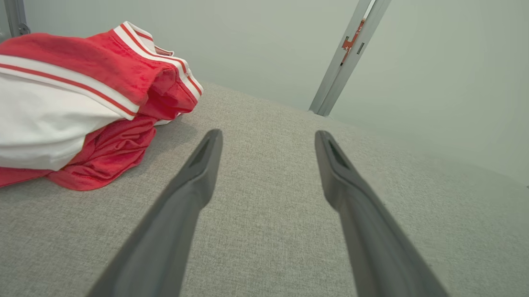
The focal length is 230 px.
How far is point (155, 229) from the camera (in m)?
0.061
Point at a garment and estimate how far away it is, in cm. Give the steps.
Pixel: (65, 103)
Edge pixels: (68, 37), (87, 190)
Apparent size = √((87 - 68)² + (190 - 37)²) = 154 px
Physical size ≈ 13.1 cm
Depth = focal length · physical size / apparent size = 230 · 13.1 / 154 = 19.6 cm
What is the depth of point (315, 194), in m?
0.279
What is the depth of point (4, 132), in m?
0.160
